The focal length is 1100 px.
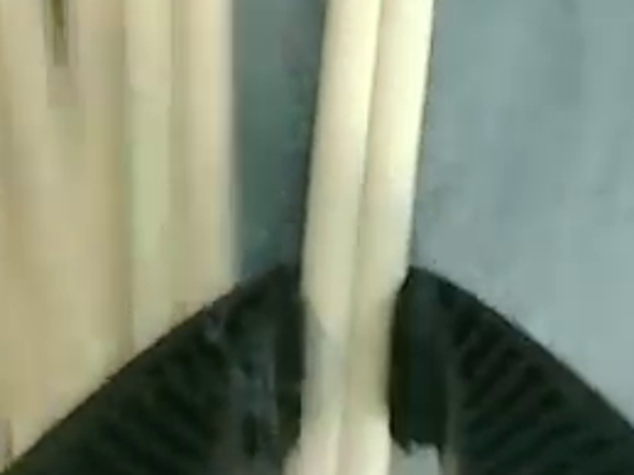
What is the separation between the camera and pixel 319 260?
13.7 cm

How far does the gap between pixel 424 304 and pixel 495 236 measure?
0.02 metres

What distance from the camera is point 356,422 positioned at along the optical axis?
13.3cm

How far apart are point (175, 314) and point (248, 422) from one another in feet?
0.10

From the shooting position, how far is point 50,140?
131 millimetres

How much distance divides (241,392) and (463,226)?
0.04 meters

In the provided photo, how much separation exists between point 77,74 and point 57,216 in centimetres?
1.7

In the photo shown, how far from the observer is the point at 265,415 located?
0.369 ft

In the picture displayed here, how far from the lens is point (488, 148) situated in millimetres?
137

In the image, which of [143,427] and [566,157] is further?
[566,157]

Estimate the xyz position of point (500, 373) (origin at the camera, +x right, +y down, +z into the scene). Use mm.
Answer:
(18, 14, 112)

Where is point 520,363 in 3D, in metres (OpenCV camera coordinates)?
(0.021, 0.013, 0.112)

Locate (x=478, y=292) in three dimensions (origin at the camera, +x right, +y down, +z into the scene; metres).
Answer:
(0.020, 0.007, 0.141)

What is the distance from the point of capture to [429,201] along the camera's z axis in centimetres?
13.8

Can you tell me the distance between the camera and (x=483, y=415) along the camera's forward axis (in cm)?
10.7

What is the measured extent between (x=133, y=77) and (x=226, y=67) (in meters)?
0.01

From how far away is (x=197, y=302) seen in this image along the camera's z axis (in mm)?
139

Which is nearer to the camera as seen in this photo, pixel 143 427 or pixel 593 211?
pixel 143 427

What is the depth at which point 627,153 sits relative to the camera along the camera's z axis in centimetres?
13.6

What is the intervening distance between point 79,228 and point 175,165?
0.043 ft
